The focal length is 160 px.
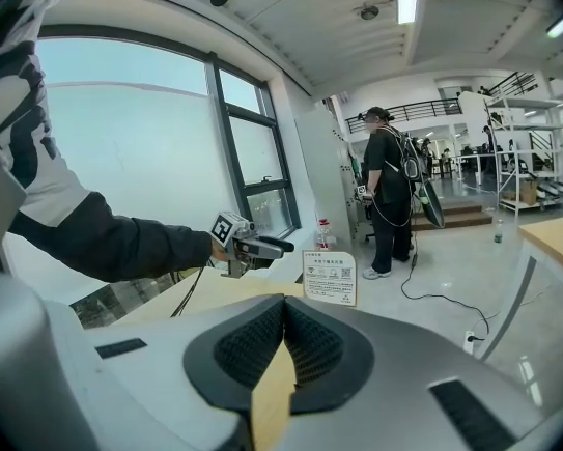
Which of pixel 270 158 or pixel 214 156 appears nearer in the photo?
pixel 214 156

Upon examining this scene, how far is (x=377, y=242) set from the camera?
1327 mm

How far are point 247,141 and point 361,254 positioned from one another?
185.3 cm

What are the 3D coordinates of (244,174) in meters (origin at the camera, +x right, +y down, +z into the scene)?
(-0.369, -0.500, 1.480)

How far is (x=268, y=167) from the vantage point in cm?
178.7

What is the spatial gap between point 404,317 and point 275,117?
252.9 cm

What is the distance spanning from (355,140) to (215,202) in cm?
774.4

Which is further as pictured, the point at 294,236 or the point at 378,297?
the point at 294,236

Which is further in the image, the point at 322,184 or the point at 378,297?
the point at 322,184

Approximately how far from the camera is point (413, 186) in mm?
1184

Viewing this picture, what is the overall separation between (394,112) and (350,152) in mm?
5704

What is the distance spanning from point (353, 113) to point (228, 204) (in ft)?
26.162

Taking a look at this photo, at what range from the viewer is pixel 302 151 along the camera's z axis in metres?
1.849

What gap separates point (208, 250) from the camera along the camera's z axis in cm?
37.1

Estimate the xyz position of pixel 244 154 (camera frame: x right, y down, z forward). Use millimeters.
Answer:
(-379, -710, 1478)

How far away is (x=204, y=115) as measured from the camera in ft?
3.671

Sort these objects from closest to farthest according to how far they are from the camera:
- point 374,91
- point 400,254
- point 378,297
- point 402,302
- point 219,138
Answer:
point 402,302 → point 378,297 → point 219,138 → point 400,254 → point 374,91

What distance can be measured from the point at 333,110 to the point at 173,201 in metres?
7.617

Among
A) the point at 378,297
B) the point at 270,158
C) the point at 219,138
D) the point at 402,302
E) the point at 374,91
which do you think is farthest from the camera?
the point at 374,91

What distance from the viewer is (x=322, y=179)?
1.818 metres

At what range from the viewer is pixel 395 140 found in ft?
3.468

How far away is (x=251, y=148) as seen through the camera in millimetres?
1569

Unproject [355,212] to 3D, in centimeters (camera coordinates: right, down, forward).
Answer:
(105.4, -19.0, 211.2)
